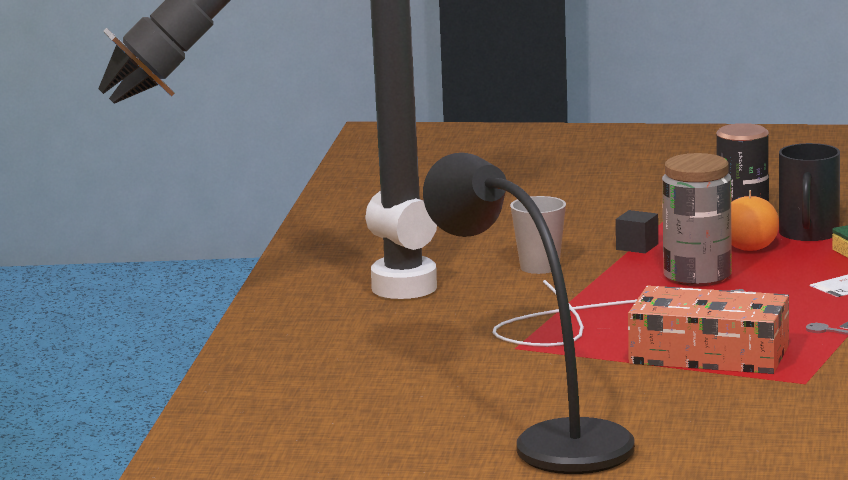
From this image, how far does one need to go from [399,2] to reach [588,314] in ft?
1.40

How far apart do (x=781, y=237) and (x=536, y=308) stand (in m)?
0.39

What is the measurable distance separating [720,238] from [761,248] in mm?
140

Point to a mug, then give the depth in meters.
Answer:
(809, 191), 3.651 meters

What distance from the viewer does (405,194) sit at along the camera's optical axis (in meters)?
3.52

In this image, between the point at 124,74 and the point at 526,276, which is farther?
the point at 526,276

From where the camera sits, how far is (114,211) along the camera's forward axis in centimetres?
604.1

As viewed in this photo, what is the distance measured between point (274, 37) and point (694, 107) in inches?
33.76

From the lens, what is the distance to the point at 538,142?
163.93 inches

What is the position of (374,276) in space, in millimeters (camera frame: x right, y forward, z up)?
(-60, 3558, -44)

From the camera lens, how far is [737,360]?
327.7 centimetres

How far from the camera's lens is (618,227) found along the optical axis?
3.69 meters

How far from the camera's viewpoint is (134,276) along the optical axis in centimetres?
598.7

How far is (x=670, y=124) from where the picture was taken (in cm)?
422.5

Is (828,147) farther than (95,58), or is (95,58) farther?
(95,58)

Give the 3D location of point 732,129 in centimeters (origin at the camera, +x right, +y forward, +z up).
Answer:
(39.1, 375.4, 14.0)

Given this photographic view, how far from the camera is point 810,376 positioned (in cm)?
325.9

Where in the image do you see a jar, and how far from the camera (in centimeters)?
[697,219], 352.5 centimeters
